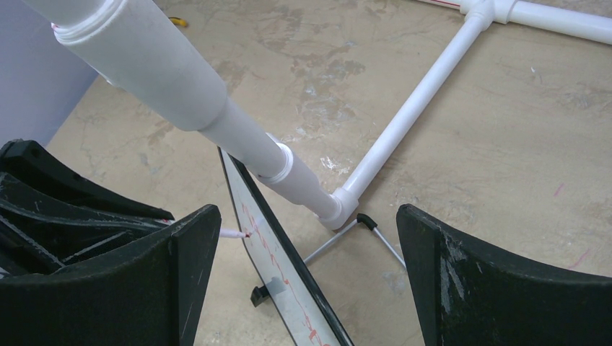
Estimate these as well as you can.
Is the spot at [167, 252] further back in the scene than the spot at [281, 56]?
No.
Is the spot at [252, 45] further back in the scene than the spot at [584, 156]?
Yes.
Is the spot at [232, 308] further back in the scene than the spot at [159, 145]?
No.
Give me the depth of the spot at [169, 108].
Maybe 5.4 in.
